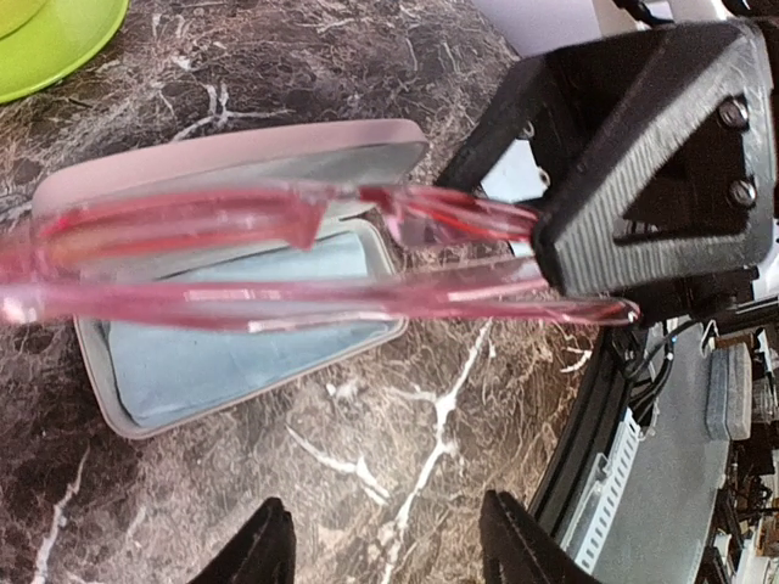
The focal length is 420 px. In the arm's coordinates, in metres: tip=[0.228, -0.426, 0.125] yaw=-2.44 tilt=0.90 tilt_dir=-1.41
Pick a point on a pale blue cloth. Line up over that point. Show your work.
Pale blue cloth: pixel (177, 374)
Spot straight below the gripper: (261, 470)
Offset right in the image ≈ -0.042 m
Offset up in the image ≈ 0.041 m
Image right, in the arm's axes = (cos(yaw), sin(yaw)) = (cos(-2.44), sin(-2.44)) = (-0.764, -0.645)
Image up, in the arm's axes = (-sin(yaw), cos(yaw)) = (0.645, -0.764)
Move = offset right × image right + offset up × image up = -0.042 × (-0.764, -0.645) + 0.041 × (0.645, -0.764) = (0.059, -0.004) m
New position = tip + move = (0.228, -0.426) + (0.059, -0.004) = (0.287, -0.430) m
Length of the move = √(0.059² + (-0.004)²) = 0.059 m
Lined up already (within 0.02 m)? 0.059 ≥ 0.02, so no
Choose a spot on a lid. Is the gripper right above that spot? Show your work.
Lid: pixel (366, 151)
Spot straight below the gripper: (261, 470)
Offset right in the image ≈ 0.010 m
Offset up in the image ≈ 0.125 m
Image right, in the arm's axes = (cos(yaw), sin(yaw)) = (cos(-2.44), sin(-2.44)) = (-0.764, -0.645)
Image up, in the arm's axes = (-sin(yaw), cos(yaw)) = (0.645, -0.764)
Move = offset right × image right + offset up × image up = 0.010 × (-0.764, -0.645) + 0.125 × (0.645, -0.764) = (0.073, -0.102) m
New position = tip + move = (0.228, -0.426) + (0.073, -0.102) = (0.301, -0.528) m
Length of the move = √(0.073² + (-0.102)²) = 0.125 m
Lined up (within 0.02 m)? 0.125 ≥ 0.02, so no
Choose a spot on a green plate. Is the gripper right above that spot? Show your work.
Green plate: pixel (68, 31)
Spot straight below the gripper: (261, 470)
Offset right in the image ≈ -0.155 m
Offset up in the image ≈ 0.223 m
Image right, in the arm's axes = (cos(yaw), sin(yaw)) = (cos(-2.44), sin(-2.44)) = (-0.764, -0.645)
Image up, in the arm's axes = (-sin(yaw), cos(yaw)) = (0.645, -0.764)
Move = offset right × image right + offset up × image up = -0.155 × (-0.764, -0.645) + 0.223 × (0.645, -0.764) = (0.262, -0.070) m
New position = tip + move = (0.228, -0.426) + (0.262, -0.070) = (0.490, -0.496) m
Length of the move = √(0.262² + (-0.070)²) = 0.271 m
Lined up (within 0.02 m)? 0.271 ≥ 0.02, so no
